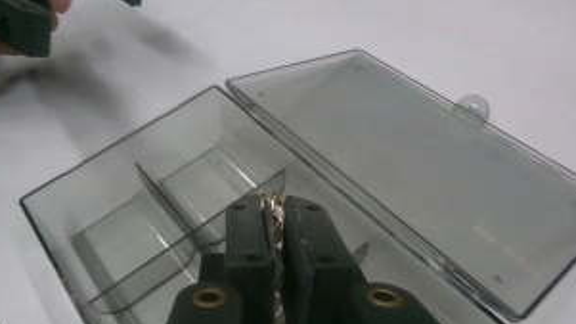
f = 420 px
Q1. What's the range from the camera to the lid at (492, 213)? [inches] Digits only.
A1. 8.7

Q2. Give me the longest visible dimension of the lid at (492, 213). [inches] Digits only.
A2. 8.3

